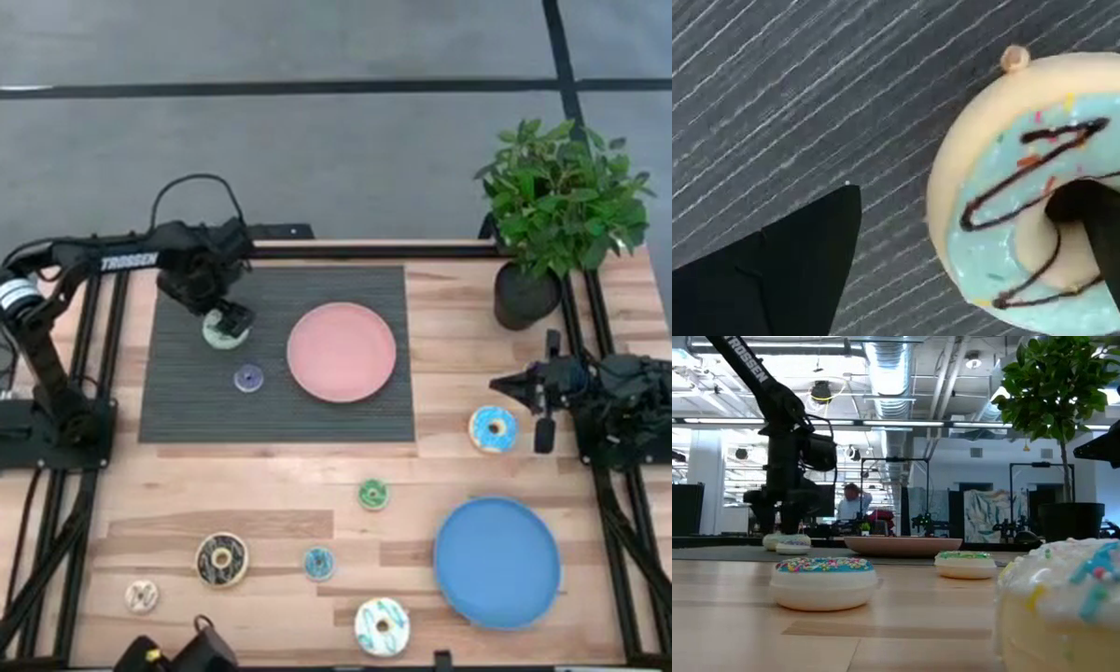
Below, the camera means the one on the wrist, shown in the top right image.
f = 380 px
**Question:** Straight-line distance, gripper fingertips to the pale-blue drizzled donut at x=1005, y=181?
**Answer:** 2.1 cm.

